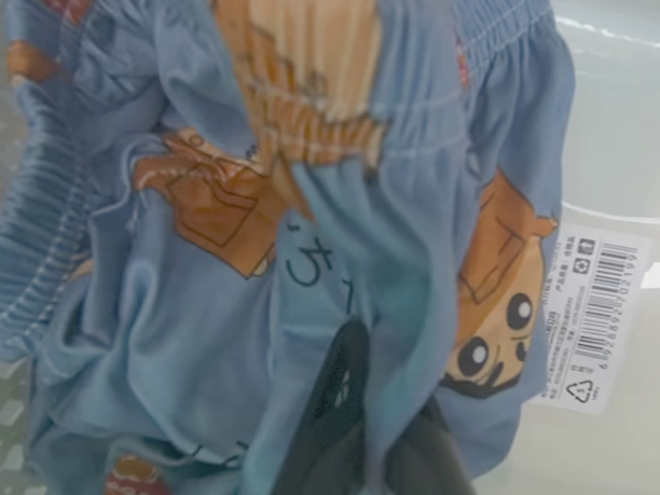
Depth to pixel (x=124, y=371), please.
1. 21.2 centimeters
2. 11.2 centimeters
2
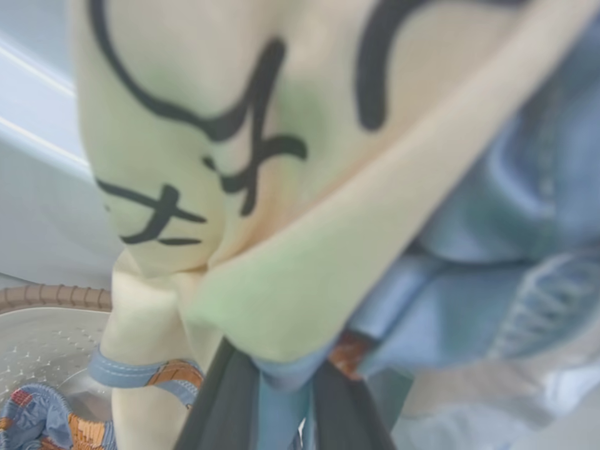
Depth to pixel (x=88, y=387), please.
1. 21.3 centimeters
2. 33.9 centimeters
1
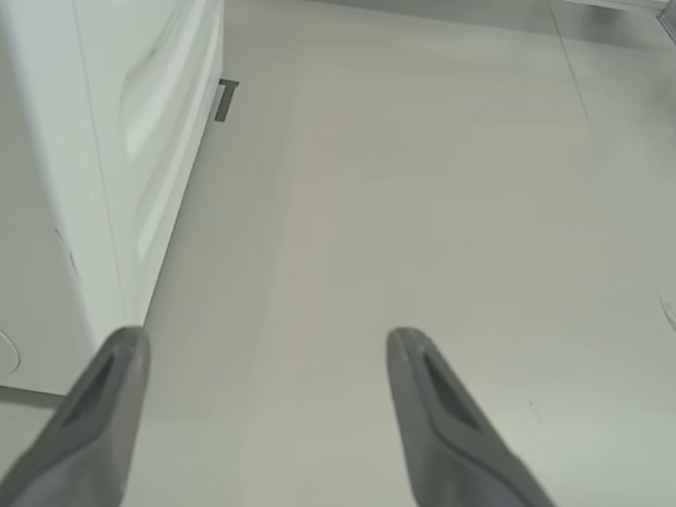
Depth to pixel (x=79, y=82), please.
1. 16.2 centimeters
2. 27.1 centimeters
2
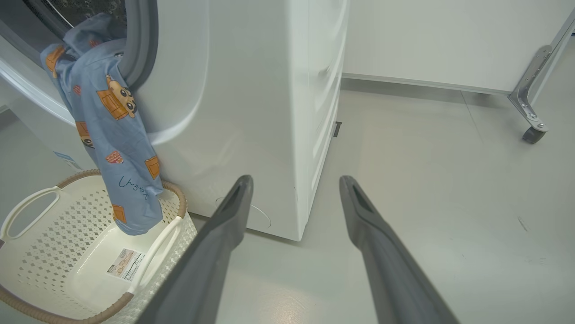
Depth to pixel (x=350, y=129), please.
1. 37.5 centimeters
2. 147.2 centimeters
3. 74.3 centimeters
3
